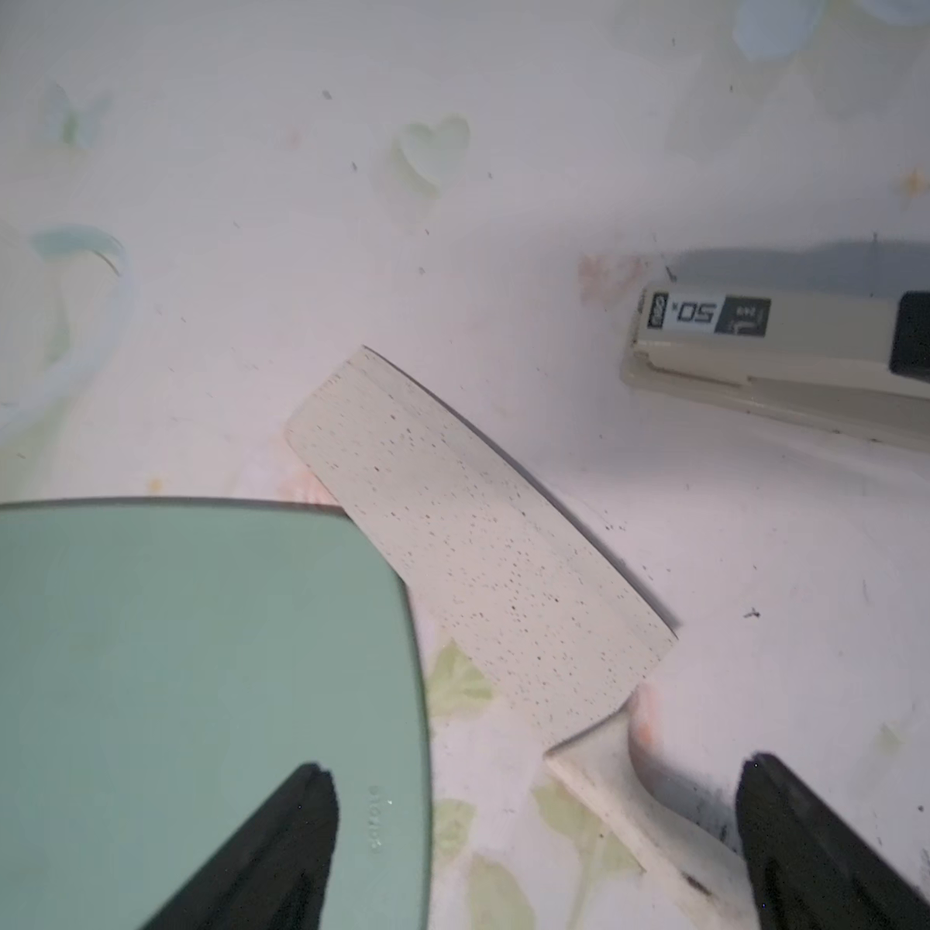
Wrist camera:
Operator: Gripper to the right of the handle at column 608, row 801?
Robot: Nope.
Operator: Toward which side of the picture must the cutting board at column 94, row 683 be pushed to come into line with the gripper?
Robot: Right.
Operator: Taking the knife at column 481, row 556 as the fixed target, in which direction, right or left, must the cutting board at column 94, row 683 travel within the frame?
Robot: Right.
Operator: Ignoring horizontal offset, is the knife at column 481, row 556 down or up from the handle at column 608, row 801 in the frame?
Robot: Up.
